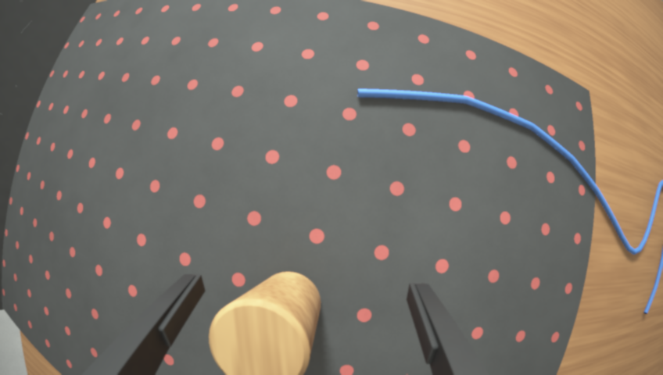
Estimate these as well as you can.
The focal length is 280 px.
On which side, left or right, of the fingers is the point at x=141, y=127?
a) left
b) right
a
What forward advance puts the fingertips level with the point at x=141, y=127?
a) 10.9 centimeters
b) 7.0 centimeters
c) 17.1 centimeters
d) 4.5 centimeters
b
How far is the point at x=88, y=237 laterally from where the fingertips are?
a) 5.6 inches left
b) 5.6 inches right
a
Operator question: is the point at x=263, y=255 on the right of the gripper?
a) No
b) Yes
a
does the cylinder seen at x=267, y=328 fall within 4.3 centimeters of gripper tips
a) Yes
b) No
a
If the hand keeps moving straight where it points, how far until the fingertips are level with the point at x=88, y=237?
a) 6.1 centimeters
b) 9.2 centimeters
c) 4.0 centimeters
c
